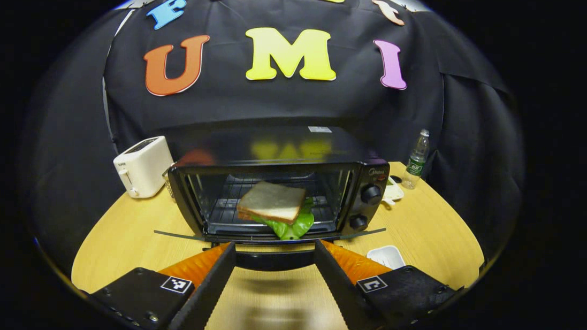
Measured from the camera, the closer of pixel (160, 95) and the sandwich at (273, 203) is the sandwich at (273, 203).
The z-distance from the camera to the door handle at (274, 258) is 13.7 cm.
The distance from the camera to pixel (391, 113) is 61.0 cm.
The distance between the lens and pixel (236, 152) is 23.3 cm.
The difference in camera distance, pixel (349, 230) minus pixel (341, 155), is 4.0 cm.
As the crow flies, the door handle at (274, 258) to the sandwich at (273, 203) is 13.9 cm.
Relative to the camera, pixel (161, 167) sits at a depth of 41.4 cm.
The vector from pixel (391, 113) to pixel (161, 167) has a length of 88.8 cm.
